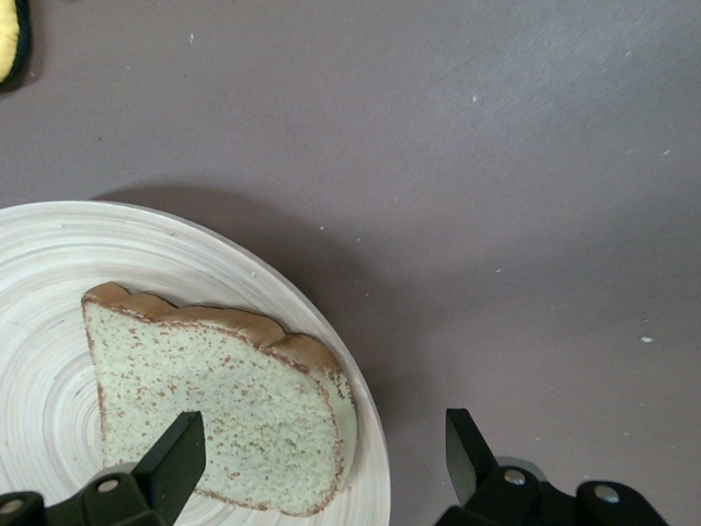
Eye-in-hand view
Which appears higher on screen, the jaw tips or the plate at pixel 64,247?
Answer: the plate at pixel 64,247
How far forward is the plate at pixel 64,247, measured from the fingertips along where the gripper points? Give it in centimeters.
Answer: approximately 4.8 centimeters
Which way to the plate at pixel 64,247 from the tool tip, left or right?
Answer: left
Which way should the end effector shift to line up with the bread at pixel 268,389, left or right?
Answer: left
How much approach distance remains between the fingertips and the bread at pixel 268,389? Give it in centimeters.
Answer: approximately 2.8 centimeters
